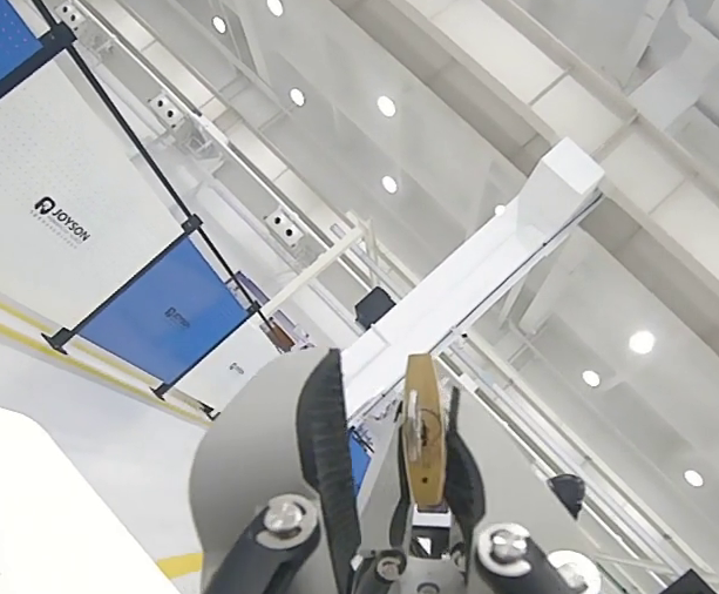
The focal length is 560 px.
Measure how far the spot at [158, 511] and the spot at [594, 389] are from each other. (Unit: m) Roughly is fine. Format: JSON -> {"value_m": 5.0}
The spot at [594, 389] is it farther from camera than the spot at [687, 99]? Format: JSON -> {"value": true}
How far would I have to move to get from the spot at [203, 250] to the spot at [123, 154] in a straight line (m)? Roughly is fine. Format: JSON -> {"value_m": 1.1}
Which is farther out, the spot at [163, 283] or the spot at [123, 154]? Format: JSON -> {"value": "spot at [163, 283]"}
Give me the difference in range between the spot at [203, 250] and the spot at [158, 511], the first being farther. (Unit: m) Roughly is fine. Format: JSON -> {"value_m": 1.2}
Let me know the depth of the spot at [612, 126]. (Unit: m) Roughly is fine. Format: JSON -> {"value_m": 4.1}
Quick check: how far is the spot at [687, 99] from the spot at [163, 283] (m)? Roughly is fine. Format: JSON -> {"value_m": 3.5}
